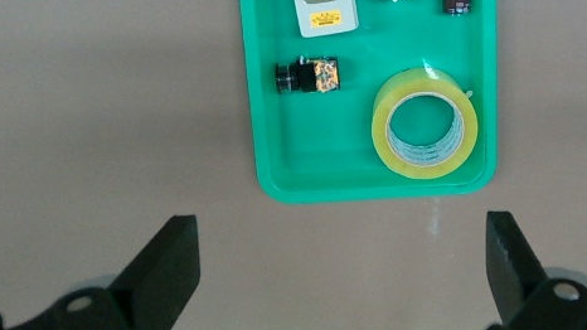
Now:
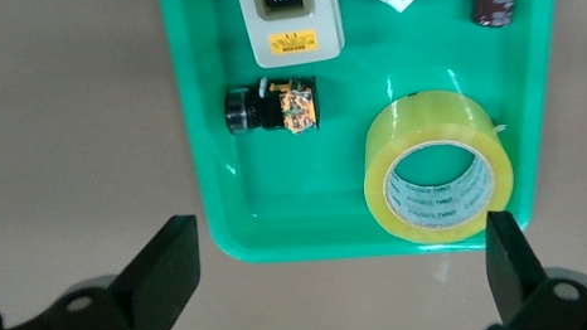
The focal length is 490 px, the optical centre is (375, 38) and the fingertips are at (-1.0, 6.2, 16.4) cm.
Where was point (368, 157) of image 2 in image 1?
[374, 108]
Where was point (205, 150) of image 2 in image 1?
[260, 105]
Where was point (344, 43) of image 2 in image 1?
[358, 25]
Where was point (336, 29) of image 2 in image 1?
[354, 12]
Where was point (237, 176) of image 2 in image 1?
[279, 135]
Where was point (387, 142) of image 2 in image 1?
[387, 95]
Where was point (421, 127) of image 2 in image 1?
[410, 82]
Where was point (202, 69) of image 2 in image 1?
[262, 46]
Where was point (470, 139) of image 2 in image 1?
[445, 92]
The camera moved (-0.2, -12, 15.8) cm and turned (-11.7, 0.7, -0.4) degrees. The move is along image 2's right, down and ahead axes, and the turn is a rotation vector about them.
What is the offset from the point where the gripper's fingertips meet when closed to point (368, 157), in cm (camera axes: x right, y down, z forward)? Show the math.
Match in image 1: (374, 108)
Lens distortion: small
Corrected for the turn = (374, 108) rotated by (11.7, -0.7, 0.4) degrees = (368, 7)
Parallax in y = 7 − 157 = -150 px
Pixels from centre = 7 − 38 = -31 px
Depth = (focal length × move down − pixels from centre × move ahead) ÷ parallax = (490 × (-12) − (-31) × 15.8) ÷ (-150) = (-5880 − (-489.8)) ÷ (-150) = -5390.2 ÷ (-150) = 35.9 cm
Right of the camera = (x − centre x) × depth ÷ focal length = (368 − 375) × 35.9 ÷ 490 = -0.5 cm
Down from the camera = (y − centre y) × depth ÷ focal length = (157 − 38) × 35.9 ÷ 490 = 8.7 cm
Offset = (right, down, depth) − fingertips = (-0.5, 8.7, 35.9) − (-1.0, 6.2, 16.4) = (0.5, 2.5, 19.5) cm
Is that point where the fingertips would close? no
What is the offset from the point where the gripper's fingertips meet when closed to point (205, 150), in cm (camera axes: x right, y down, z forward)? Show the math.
Match in image 1: (260, 105)
Lens distortion: small
Corrected for the turn = (260, 105) rotated by (11.7, -0.7, 0.4) degrees = (254, 4)
Parallax in y = 4 − 150 = -146 px
Pixels from centre = 4 − 38 = -34 px
Depth = (focal length × move down − pixels from centre × move ahead) ÷ parallax = (490 × (-12) − (-34) × 15.8) ÷ (-146) = (-5880 − (-537.2)) ÷ (-146) = -5342.8 ÷ (-146) = 36.6 cm
Right of the camera = (x − centre x) × depth ÷ focal length = (205 − 375) × 36.6 ÷ 490 = -12.7 cm
Down from the camera = (y − centre y) × depth ÷ focal length = (150 − 38) × 36.6 ÷ 490 = 8.4 cm
Offset = (right, down, depth) − fingertips = (-12.7, 8.4, 36.6) − (-1.0, 6.2, 16.4) = (-11.7, 2.2, 20.2) cm
Is that point where the fingertips would close? no
